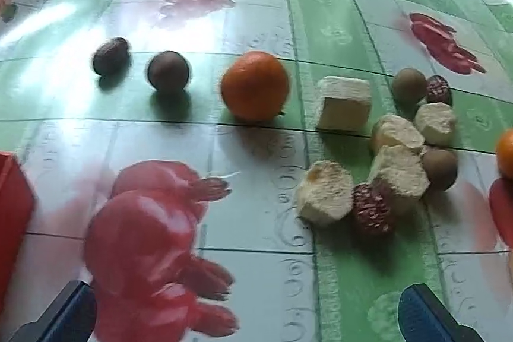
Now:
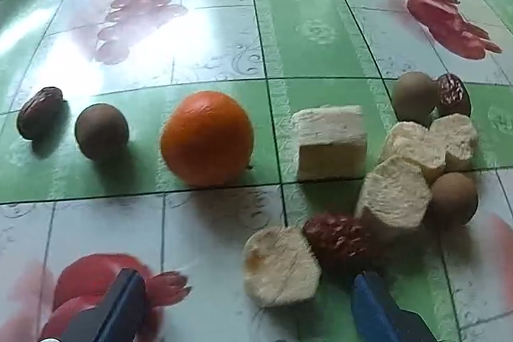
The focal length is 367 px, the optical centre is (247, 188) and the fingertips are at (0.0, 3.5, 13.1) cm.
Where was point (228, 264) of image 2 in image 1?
[259, 178]
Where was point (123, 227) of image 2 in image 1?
[176, 144]
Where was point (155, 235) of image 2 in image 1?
[203, 152]
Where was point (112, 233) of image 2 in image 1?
[167, 147]
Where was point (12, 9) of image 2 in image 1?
out of view
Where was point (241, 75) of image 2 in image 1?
[277, 55]
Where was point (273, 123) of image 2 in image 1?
[300, 90]
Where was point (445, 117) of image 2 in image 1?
[431, 104]
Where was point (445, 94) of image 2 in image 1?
[433, 88]
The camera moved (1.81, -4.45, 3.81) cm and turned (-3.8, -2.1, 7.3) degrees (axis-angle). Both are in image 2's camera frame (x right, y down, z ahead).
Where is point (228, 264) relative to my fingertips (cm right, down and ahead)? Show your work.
In image 1: (259, 178)
Lens distortion: small
Corrected for the turn = (259, 178) rotated by (3.8, 2.1, -7.3) degrees = (270, 151)
Parallax in y = 151 − 264 = -113 px
Pixels from centre = 151 − 188 = -37 px
Depth = (focal length × move down − pixels from centre × move ahead) ÷ parallax = (367 × (-4.45) − (-37) × 3.81) ÷ (-113) = (-1633.15 − (-140.97)) ÷ (-113) = -1492.18 ÷ (-113) = 13.2 cm
Right of the camera = (x − centre x) × depth ÷ focal length = (228 − 247) × 13.2 ÷ 367 = -0.7 cm
Down from the camera = (y − centre y) × depth ÷ focal length = (264 − 188) × 13.2 ÷ 367 = 2.7 cm
Offset = (right, down, depth) − fingertips = (-0.7, 2.7, 13.2) − (0.0, 3.5, 13.1) = (-0.7, -0.8, 0.1) cm
If I closed now, would that point be between the fingertips? yes
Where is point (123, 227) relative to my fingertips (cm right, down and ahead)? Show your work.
In image 1: (176, 144)
Lens distortion: small
Corrected for the turn = (176, 144) rotated by (3.8, 2.1, -7.3) degrees = (183, 128)
Parallax in y = 128 − 227 = -99 px
Pixels from centre = 128 − 188 = -60 px
Depth = (focal length × move down − pixels from centre × move ahead) ÷ parallax = (367 × (-4.45) − (-60) × 3.81) ÷ (-99) = (-1633.15 − (-228.6)) ÷ (-99) = -1404.55 ÷ (-99) = 14.2 cm
Right of the camera ≈ -5.0 cm
Down from the camera ≈ 1.5 cm
Offset = (right, down, depth) − fingertips = (-5.0, 1.5, 14.2) − (0.0, 3.5, 13.1) = (-5.0, -2.0, 1.1) cm
If I closed now, would that point be between the fingertips? no
